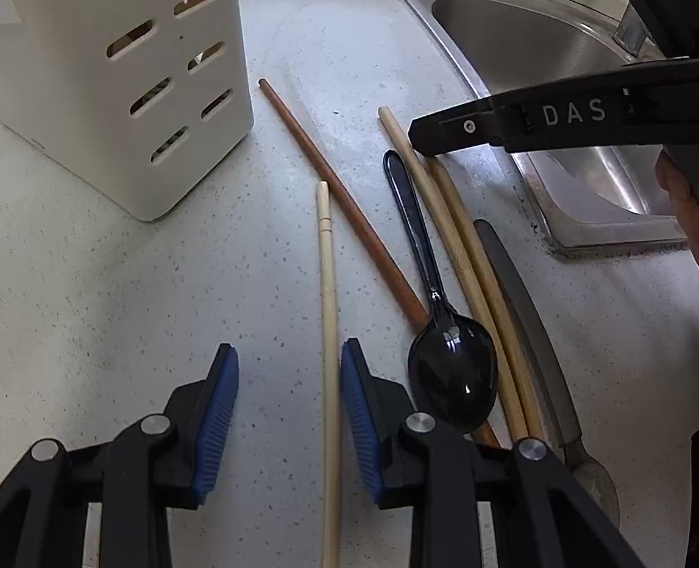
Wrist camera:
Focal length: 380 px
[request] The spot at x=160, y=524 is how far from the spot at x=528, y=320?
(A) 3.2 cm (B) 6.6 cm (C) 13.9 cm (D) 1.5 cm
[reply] (C) 13.9 cm
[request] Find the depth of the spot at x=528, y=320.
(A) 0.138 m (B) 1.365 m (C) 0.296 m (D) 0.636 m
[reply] (A) 0.138 m
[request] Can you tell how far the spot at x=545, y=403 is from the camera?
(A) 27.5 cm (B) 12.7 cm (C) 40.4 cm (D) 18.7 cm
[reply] (B) 12.7 cm
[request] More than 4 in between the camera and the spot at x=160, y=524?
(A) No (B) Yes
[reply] (A) No
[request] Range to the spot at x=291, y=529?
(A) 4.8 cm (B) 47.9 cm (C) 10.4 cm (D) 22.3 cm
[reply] (C) 10.4 cm
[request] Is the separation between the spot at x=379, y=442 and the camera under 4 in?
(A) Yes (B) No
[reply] (A) Yes
